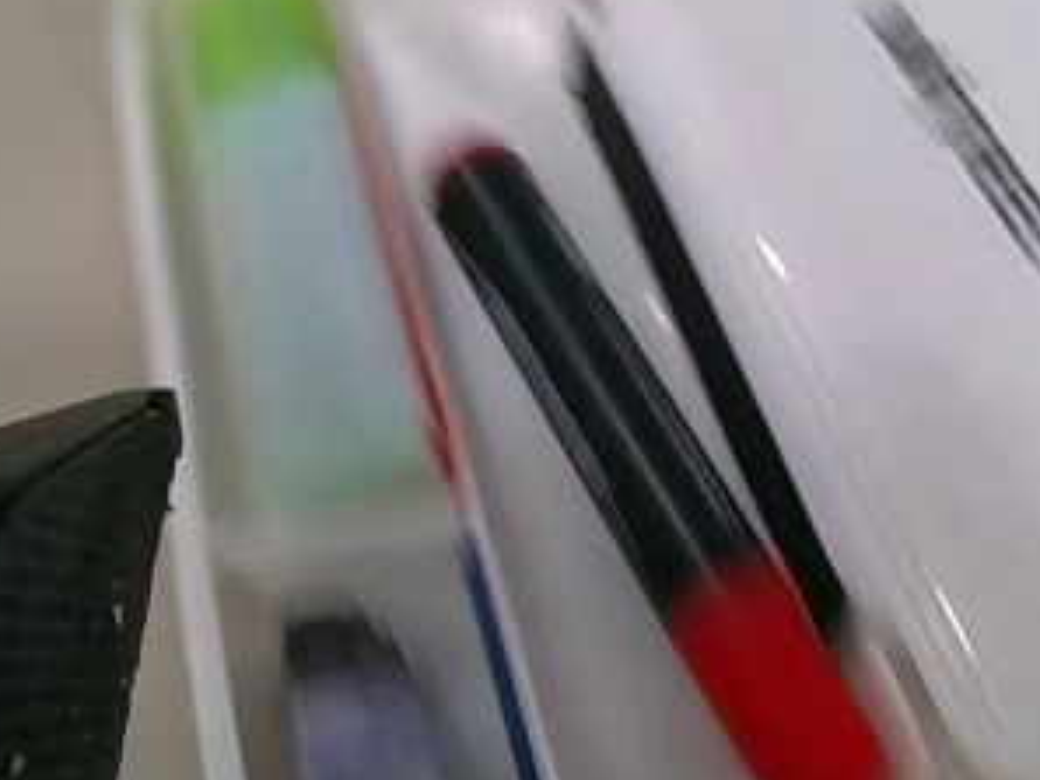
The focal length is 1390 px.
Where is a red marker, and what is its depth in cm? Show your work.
Position in the image: (726, 603)
Opposite edges: (606, 524), (713, 464)
Apparent size = sqrt((713 - 606)**2 + (524 - 464)**2) = 123 px
True size ~ 1.7 cm
Distance from the camera = focal length * true size / apparent size = 1390 * 1.7 / 123 = 19.2 cm
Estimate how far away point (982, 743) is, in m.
0.167
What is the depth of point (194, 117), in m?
0.232
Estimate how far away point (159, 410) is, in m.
0.101
